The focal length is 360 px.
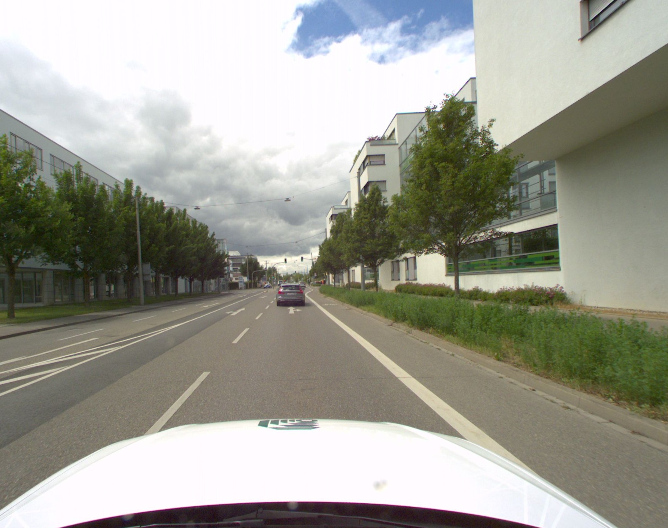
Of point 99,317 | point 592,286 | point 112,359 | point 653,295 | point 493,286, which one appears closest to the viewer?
point 112,359

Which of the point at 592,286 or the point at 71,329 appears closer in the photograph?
the point at 71,329

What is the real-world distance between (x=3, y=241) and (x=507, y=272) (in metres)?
27.4

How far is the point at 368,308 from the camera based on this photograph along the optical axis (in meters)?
16.8

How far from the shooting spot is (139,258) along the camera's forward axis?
30663mm

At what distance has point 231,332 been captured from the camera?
1056 cm

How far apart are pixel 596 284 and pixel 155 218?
110ft

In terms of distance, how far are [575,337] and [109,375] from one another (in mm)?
7308

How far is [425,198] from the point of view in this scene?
11.4m

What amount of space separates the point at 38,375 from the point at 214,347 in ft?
11.2

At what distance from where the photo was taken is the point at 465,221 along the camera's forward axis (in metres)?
11.6

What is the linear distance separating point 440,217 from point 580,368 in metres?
7.44

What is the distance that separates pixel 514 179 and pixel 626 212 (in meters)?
6.12

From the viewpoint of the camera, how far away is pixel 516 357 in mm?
6544

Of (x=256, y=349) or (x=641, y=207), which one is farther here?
(x=641, y=207)

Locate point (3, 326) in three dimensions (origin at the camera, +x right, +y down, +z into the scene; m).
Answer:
(-15.65, 2.88, 15.00)

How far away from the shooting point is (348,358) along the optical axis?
719cm

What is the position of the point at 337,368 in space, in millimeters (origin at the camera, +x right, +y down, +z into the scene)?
(13, 1799, 6292)

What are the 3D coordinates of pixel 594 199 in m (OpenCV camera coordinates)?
(10.19, -2.50, 16.33)

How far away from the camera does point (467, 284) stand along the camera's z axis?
26.9 metres

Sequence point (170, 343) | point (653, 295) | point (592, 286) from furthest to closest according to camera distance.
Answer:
1. point (592, 286)
2. point (653, 295)
3. point (170, 343)

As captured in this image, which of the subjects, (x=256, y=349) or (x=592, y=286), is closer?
(x=256, y=349)

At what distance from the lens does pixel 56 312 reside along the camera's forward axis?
21376 millimetres
